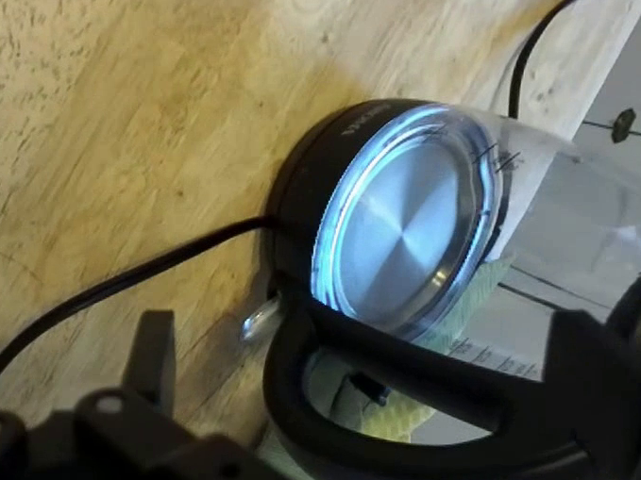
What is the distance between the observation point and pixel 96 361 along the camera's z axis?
35.0cm

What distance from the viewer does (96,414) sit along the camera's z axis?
0.354 feet

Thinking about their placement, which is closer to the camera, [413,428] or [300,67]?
[300,67]

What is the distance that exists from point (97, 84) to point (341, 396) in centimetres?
22.9

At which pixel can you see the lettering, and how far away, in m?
(366, 116), 0.372 m

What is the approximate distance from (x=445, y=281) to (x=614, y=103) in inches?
47.16

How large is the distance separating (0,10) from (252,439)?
0.310 m

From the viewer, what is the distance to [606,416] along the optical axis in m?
0.143

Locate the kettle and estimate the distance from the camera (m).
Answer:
[409, 224], 0.411 m

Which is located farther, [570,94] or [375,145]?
[570,94]

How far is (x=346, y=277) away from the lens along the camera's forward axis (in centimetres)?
38.5

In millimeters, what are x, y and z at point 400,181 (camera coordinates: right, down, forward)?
(43, -32, 391)

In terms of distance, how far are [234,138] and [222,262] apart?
0.072 metres

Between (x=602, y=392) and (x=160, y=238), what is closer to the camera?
(x=602, y=392)

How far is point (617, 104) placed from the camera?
58.56 inches

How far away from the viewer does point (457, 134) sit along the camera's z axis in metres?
0.407

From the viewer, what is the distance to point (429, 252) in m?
0.433

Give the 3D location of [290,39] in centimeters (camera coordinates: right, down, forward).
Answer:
(-1.7, -10.6, 36.8)

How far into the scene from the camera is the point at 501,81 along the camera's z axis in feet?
1.672
